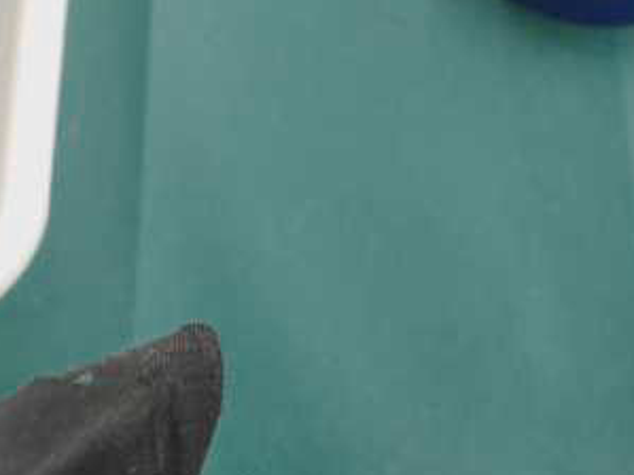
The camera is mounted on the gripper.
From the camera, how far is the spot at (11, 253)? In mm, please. 280 millimetres
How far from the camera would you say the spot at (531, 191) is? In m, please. 0.339 metres
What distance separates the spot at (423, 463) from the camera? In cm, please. 30.0 centimetres
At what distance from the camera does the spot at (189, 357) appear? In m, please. 0.152 metres
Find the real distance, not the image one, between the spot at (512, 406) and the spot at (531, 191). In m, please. 0.060 metres
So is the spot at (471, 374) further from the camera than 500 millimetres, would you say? No
